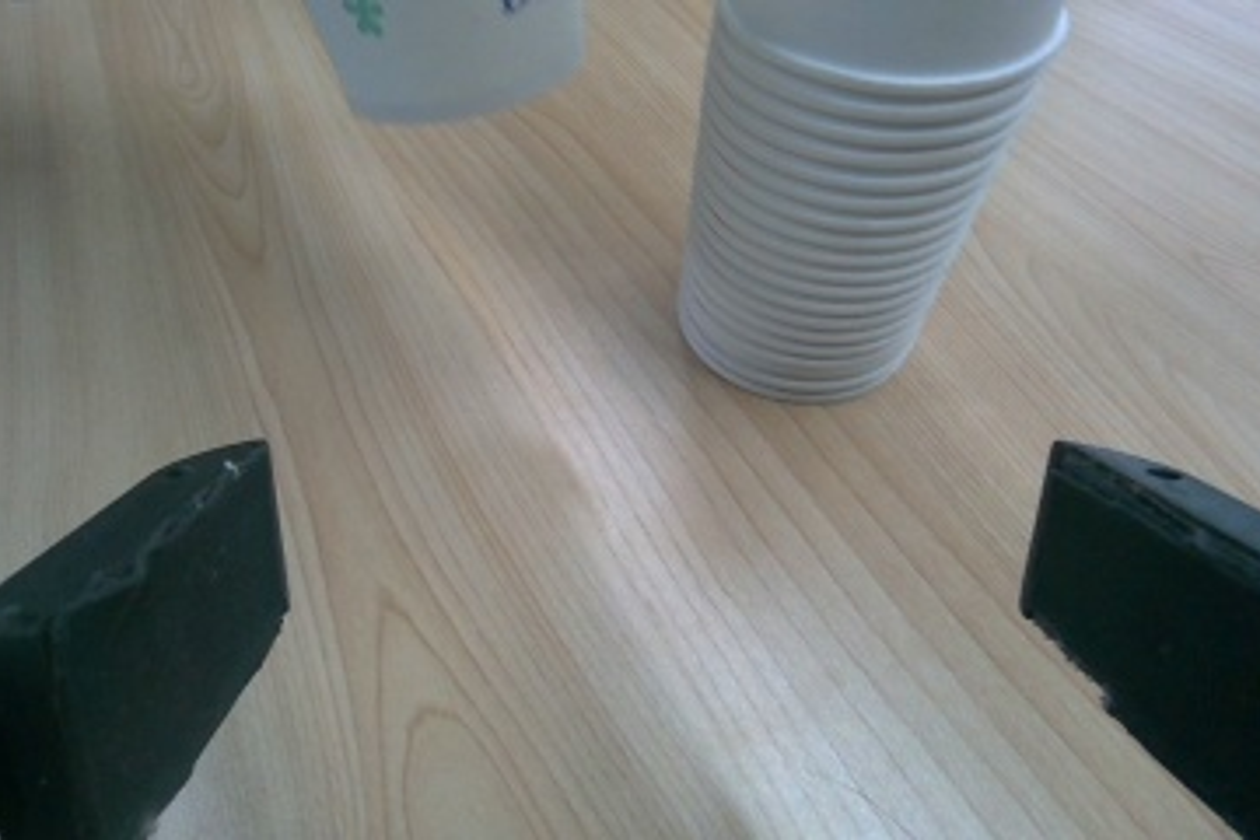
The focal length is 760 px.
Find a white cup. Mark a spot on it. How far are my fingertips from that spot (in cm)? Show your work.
Where the fingertips would meet: at (643, 463), depth ≈ 11.2 cm
White cup: at (442, 61), depth ≈ 14.7 cm
Ahead = object depth − fingertip depth = 14.7 − 11.2 = 3.5 cm
Right of the fingertips ≈ -3.6 cm
Down from the fingertips ≈ -7.6 cm
Straight-line distance = √(ahead² + right² + down²) = √(3.5² + (-3.6)² + (-7.6)²) = 9.1 cm
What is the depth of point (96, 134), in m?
0.313
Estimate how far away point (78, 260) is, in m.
0.266
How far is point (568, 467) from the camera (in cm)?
21.0
